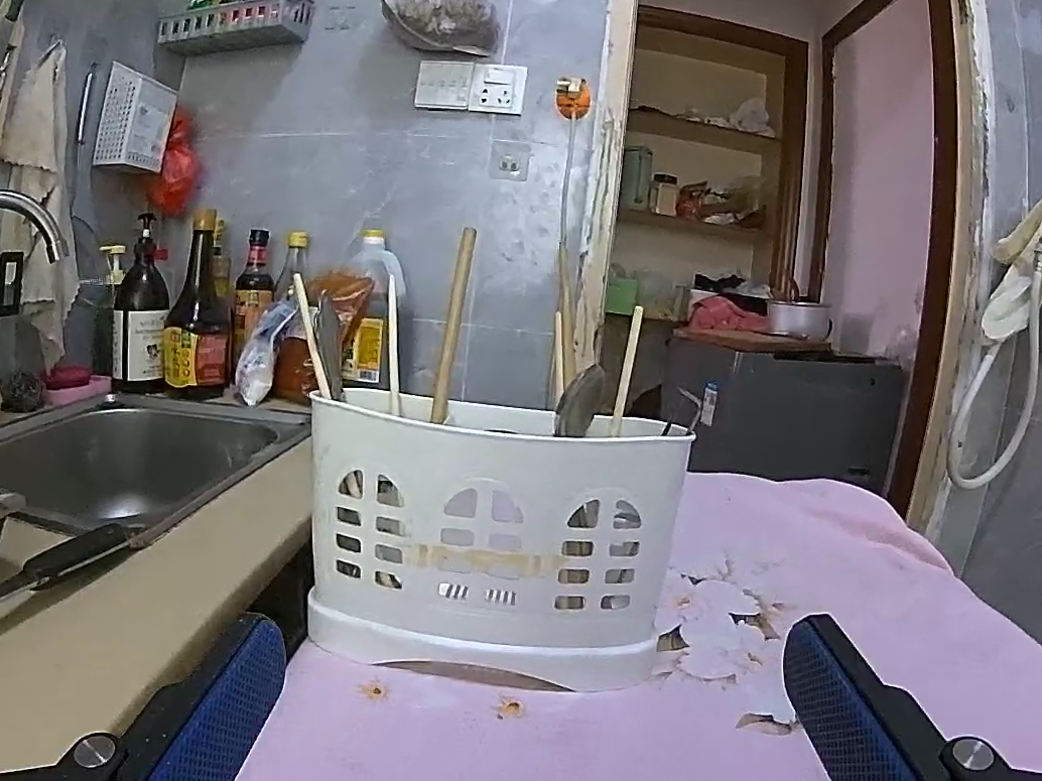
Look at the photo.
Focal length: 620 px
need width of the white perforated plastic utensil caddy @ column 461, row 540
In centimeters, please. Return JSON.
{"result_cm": 17.6}
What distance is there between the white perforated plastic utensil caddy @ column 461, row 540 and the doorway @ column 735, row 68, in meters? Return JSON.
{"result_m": 2.489}
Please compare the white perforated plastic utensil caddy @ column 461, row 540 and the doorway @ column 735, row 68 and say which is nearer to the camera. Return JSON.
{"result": "white perforated plastic utensil caddy"}
